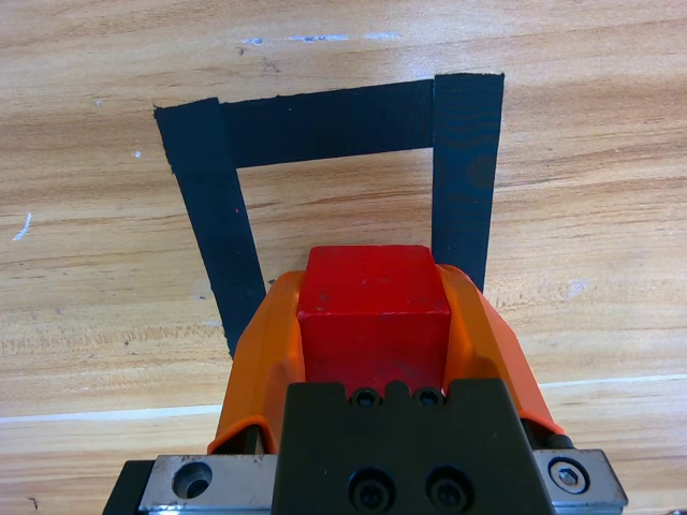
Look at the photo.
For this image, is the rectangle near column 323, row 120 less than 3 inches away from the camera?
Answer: nope
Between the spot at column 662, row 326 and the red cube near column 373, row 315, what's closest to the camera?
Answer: the red cube near column 373, row 315
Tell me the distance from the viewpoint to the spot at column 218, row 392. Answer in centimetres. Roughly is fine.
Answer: 19 centimetres
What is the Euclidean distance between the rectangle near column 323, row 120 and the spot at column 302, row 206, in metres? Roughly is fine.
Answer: 0.03 metres
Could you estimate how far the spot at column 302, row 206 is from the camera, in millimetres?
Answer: 141 millimetres
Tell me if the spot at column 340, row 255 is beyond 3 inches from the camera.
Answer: yep
